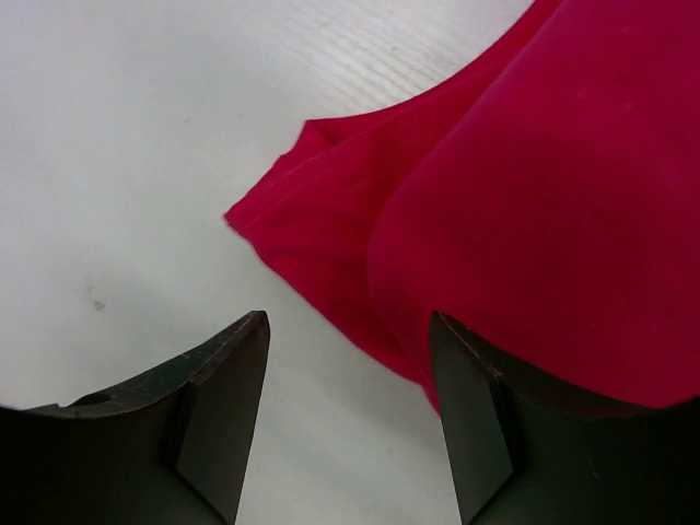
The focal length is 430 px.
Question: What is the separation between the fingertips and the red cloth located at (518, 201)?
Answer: About 8.2 centimeters

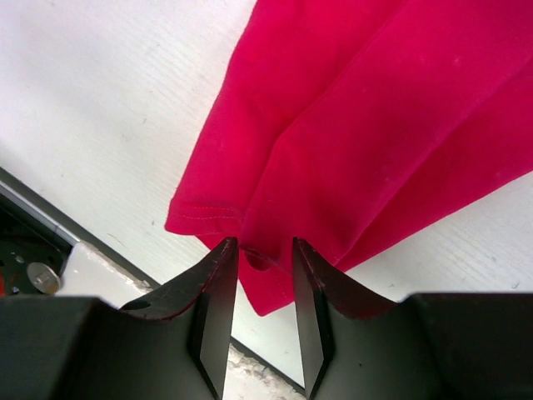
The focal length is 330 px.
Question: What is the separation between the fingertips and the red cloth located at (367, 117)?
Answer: About 7.3 centimeters

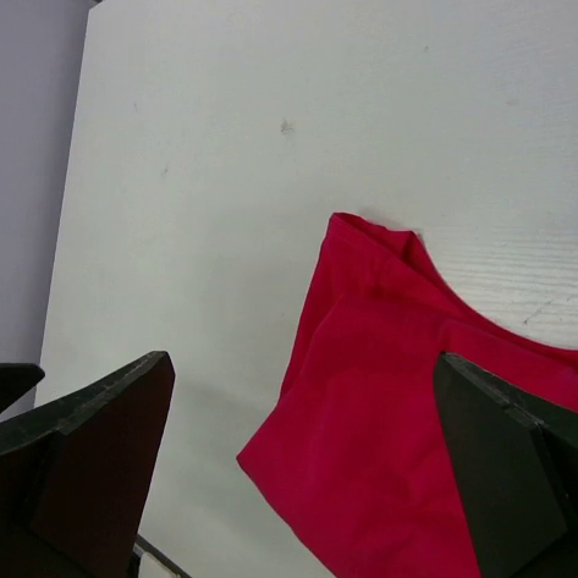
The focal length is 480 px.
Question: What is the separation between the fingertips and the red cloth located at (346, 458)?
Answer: About 20.4 centimeters

